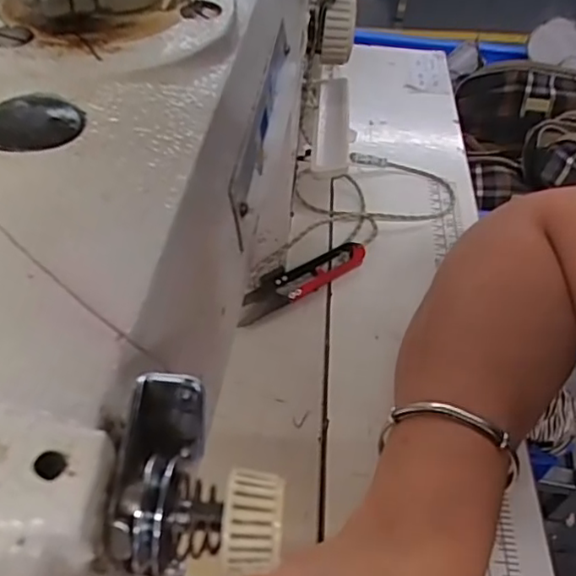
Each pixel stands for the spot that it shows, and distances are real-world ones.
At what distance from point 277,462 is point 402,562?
10.6 cm

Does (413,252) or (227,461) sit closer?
(227,461)

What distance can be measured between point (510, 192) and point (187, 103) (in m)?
0.49

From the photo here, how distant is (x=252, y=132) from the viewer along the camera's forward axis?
7.19 inches

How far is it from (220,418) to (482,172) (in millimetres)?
378

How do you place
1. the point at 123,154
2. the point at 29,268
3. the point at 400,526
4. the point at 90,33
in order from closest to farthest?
the point at 29,268 → the point at 123,154 → the point at 90,33 → the point at 400,526

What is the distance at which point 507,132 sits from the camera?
26.07 inches

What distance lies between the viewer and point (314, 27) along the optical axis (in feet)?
1.19

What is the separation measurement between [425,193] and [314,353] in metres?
0.18

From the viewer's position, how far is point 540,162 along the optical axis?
577 mm

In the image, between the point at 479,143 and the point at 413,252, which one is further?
the point at 479,143

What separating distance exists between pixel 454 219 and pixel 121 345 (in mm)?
389

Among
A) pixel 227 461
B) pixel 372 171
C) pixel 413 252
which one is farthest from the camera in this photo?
pixel 372 171

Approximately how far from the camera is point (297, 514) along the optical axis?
1.000 ft

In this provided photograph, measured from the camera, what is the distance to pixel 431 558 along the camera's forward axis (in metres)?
0.23

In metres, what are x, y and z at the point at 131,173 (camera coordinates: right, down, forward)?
(-0.032, -0.024, 0.126)

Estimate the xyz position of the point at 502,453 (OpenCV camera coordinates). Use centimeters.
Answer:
(9.5, 7.4, 27.0)

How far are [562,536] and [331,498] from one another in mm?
890

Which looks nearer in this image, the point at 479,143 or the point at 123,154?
the point at 123,154

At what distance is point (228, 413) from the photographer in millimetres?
336

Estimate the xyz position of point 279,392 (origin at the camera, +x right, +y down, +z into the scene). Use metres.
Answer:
(-0.005, 0.060, 0.348)

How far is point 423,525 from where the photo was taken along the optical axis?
0.786 feet

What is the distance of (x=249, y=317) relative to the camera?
1.227ft
